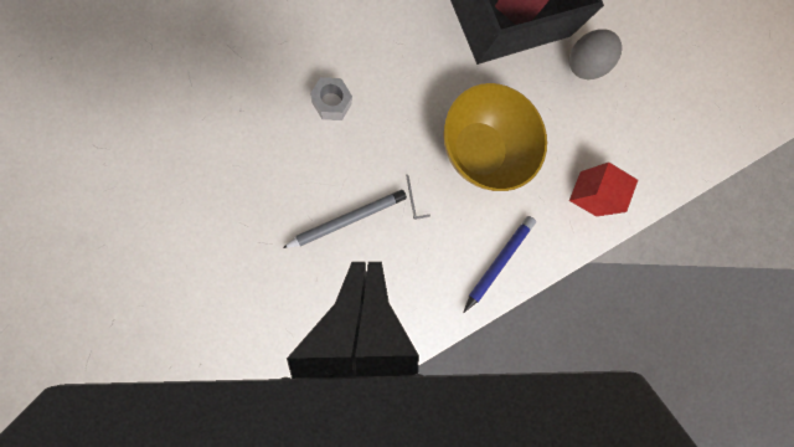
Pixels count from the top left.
- I need to center on the hex key. Shift left or right? Reply in plain English.
- right
- I need to center on the marker at 346,219. Shift left or right? Reply in plain English.
- left
- I need to center on the nut. Shift left or right? Reply in plain English.
- left
